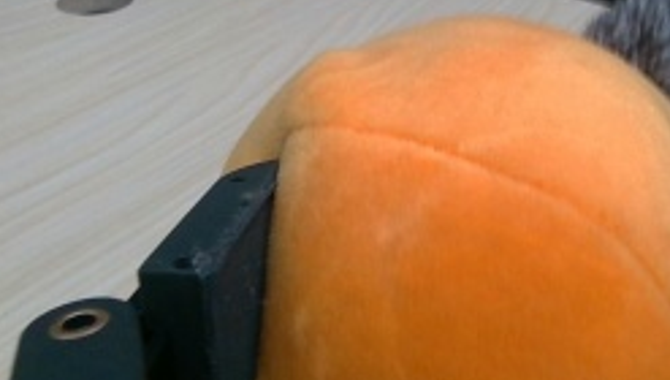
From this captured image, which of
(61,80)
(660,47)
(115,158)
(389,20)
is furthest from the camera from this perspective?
(389,20)

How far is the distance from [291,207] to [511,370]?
0.117 ft

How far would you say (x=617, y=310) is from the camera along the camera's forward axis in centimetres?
6.6

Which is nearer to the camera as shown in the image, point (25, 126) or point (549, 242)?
point (549, 242)

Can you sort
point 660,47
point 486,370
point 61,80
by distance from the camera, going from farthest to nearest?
1. point 61,80
2. point 660,47
3. point 486,370

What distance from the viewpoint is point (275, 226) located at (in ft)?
0.276

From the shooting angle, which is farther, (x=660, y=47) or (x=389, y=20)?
(x=389, y=20)

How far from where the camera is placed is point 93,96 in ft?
1.118

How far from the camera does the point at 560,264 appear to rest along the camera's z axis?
6.7cm

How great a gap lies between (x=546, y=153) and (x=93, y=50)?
1.185 feet

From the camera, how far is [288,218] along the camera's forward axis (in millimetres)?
83

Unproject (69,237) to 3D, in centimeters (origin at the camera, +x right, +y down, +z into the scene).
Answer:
(-10.7, 1.9, 26.0)

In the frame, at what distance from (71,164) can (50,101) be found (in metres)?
0.060

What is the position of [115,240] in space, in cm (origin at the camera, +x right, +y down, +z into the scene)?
(-8.8, 2.0, 25.8)

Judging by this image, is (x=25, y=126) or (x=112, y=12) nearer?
(x=25, y=126)

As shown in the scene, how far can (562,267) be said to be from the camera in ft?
0.220

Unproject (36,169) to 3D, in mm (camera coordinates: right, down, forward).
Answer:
(-135, -10, 293)

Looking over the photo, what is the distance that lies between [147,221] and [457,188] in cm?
21.5

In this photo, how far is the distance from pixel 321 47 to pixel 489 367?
33.7 cm

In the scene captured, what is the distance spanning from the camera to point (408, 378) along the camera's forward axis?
69mm

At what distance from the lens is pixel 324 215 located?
0.259 ft

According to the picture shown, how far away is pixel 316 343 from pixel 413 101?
0.113ft

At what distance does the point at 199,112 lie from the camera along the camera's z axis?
328 mm
